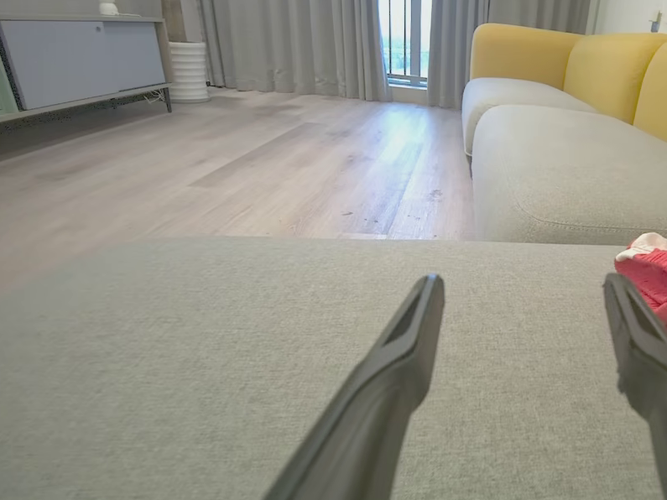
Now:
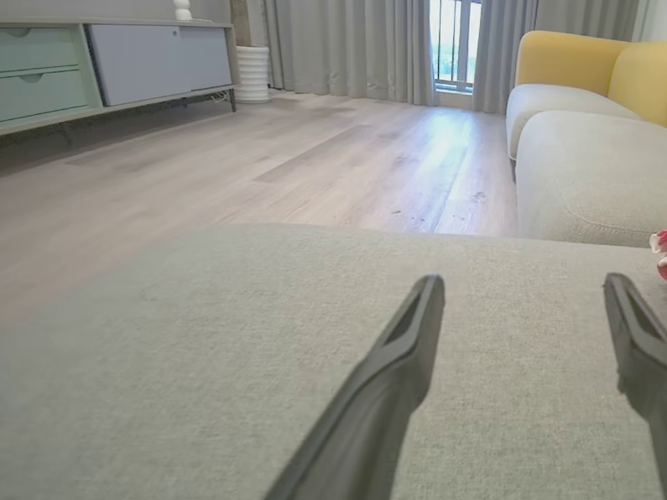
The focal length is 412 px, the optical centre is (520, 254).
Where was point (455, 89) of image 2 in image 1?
[408, 84]
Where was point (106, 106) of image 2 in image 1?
[23, 110]
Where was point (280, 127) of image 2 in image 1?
[221, 127]
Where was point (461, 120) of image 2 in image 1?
[416, 116]
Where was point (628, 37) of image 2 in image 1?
[582, 30]
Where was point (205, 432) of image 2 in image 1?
[84, 494]
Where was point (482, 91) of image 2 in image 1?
[436, 85]
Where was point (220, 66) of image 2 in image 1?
[151, 64]
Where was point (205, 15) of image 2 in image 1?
[132, 9]
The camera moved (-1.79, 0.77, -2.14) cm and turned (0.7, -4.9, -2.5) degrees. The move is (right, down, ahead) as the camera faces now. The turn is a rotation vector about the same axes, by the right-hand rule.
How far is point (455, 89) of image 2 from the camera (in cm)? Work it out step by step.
Same point in image 1: (408, 84)
Lens distortion: small
Without the rotation = (408, 84) rotated by (-0.7, 4.9, 2.5) degrees = (453, 89)
Shift in x = 453 - 455 = -2 px, too small to triangulate
Depth: about 366.3 cm
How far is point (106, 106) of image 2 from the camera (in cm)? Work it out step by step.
Same point in image 1: (23, 110)
Lens distortion: too large to triangulate
Depth: about 159.6 cm
